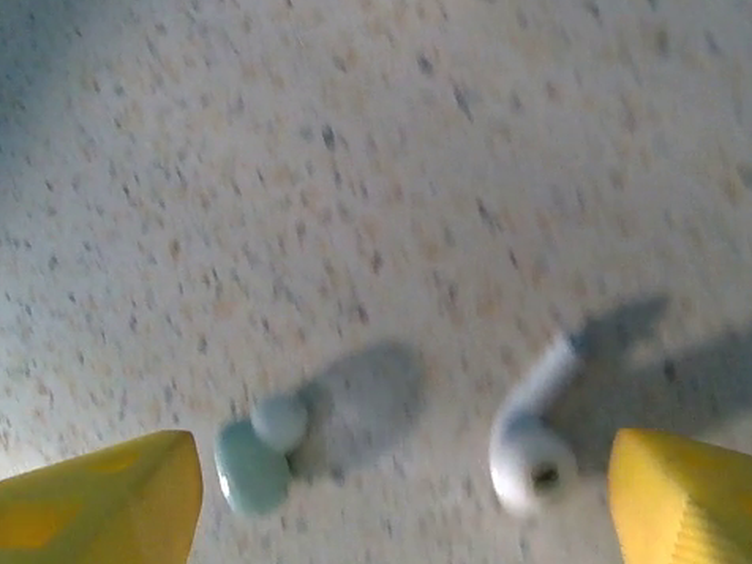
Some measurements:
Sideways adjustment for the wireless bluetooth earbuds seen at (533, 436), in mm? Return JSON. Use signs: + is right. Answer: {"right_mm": 24}
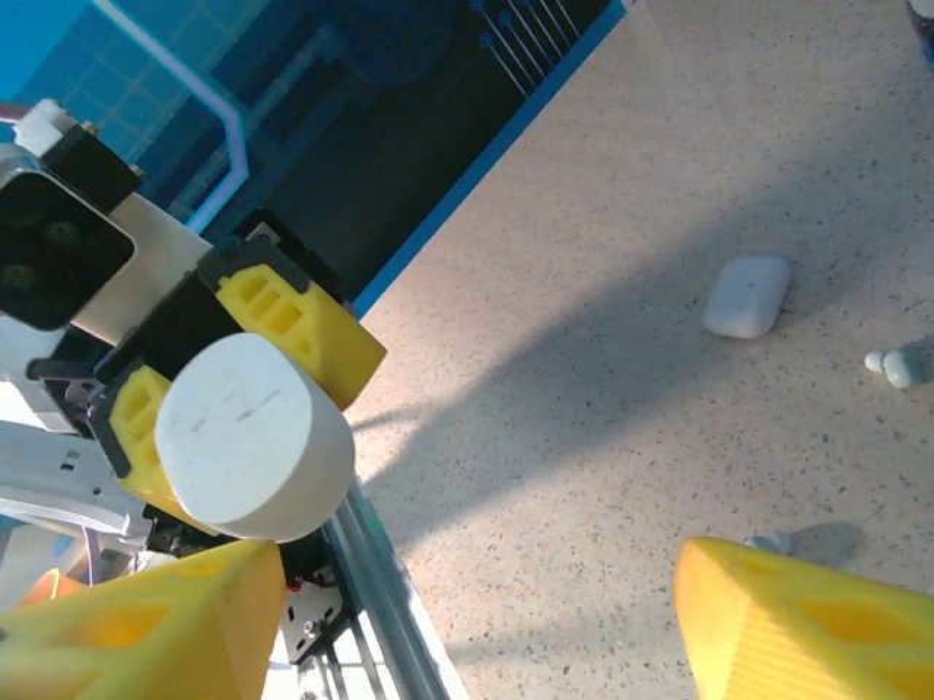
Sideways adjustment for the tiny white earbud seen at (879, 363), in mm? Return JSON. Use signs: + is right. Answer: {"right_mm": 213}
